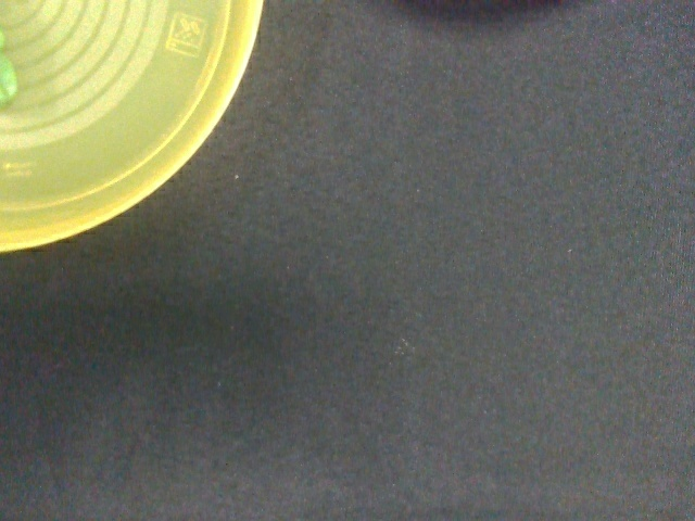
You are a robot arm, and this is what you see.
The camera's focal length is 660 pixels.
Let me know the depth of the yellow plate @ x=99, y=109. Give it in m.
0.225 m
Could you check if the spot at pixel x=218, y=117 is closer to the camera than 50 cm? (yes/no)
Yes
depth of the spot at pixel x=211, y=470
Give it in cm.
22.8 cm
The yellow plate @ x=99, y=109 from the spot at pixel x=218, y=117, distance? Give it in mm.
46 mm
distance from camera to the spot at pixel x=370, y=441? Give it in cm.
22.8 cm
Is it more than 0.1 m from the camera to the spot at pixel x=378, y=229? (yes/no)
Yes
